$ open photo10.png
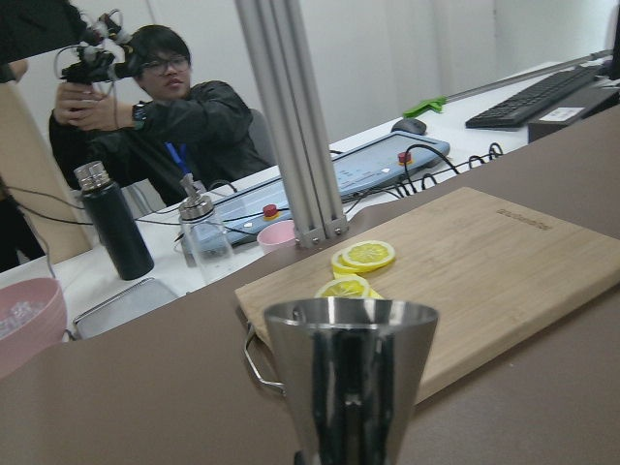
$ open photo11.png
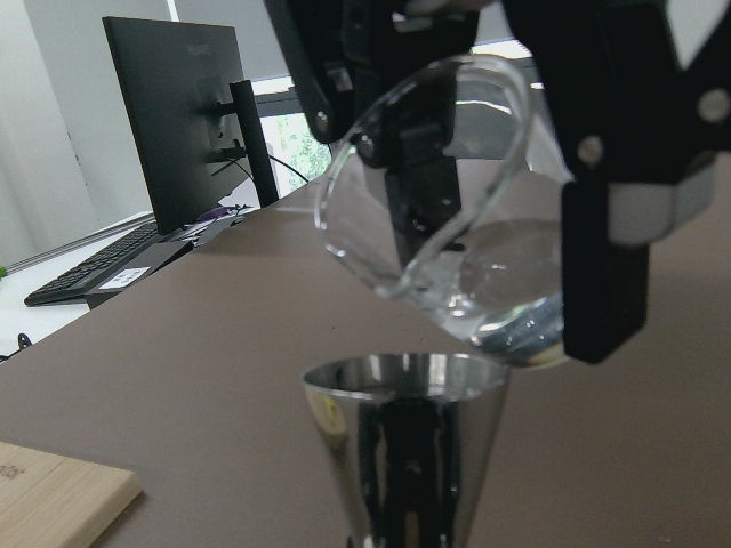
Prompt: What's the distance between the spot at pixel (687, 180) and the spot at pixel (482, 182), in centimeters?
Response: About 3.8 cm

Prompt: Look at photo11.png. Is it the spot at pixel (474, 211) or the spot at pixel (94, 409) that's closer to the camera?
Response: The spot at pixel (474, 211)

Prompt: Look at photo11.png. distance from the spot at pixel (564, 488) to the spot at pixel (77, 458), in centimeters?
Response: About 34.7 cm

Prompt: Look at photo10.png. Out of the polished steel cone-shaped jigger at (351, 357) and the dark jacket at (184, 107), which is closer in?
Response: The polished steel cone-shaped jigger

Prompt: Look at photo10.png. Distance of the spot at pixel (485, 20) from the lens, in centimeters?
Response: About 215.2 cm

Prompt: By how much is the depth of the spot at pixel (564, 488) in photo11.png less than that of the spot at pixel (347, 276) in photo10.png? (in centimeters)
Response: 15.2 cm

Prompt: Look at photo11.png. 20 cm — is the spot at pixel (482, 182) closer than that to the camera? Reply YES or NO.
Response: YES

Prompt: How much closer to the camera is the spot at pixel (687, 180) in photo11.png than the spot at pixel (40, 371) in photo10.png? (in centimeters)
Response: 40.3 cm

